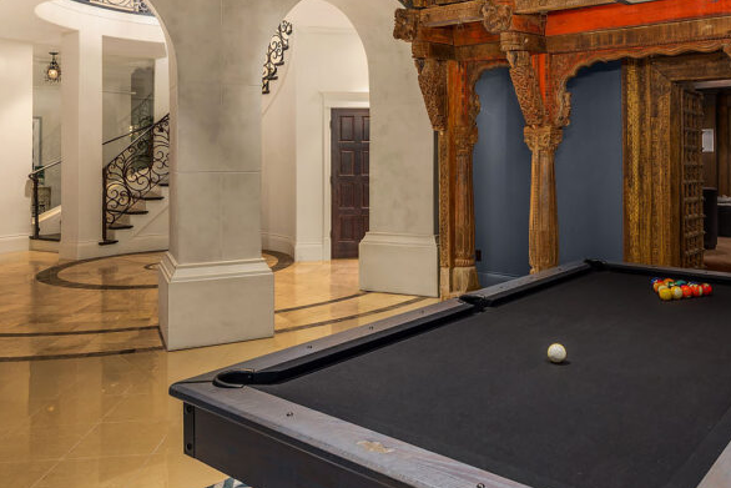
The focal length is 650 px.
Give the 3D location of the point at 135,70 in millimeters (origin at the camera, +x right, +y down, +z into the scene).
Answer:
(-4741, -3664, 14600)

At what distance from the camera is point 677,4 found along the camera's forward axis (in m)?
4.38

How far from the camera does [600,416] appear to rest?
5.12ft

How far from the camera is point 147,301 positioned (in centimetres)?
703

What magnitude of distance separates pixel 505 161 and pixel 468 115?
1.99 ft

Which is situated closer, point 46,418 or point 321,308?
point 46,418

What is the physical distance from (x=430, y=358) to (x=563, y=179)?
436 cm

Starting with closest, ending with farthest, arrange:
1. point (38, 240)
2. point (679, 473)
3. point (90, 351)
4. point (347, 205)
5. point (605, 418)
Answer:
1. point (679, 473)
2. point (605, 418)
3. point (90, 351)
4. point (347, 205)
5. point (38, 240)

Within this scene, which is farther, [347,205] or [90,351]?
[347,205]

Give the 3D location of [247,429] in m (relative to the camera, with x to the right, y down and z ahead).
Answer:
(-0.28, 0.45, 1.66)

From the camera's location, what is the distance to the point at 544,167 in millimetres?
5338

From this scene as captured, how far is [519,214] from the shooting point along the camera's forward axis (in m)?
6.38

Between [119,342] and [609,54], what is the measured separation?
14.7 feet

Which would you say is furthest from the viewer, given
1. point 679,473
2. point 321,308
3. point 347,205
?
point 347,205

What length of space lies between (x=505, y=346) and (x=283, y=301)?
15.7 ft

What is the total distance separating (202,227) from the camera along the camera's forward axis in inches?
208

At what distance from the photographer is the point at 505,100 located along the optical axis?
20.9ft

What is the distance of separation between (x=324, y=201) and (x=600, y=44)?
5.41m

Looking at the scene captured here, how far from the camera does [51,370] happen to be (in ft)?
15.8

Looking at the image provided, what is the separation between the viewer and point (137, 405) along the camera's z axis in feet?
13.3

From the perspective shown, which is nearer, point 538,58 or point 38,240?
point 538,58

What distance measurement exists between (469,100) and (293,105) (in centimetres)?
406

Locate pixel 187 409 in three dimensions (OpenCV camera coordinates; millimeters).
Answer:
(-463, 444, 1851)
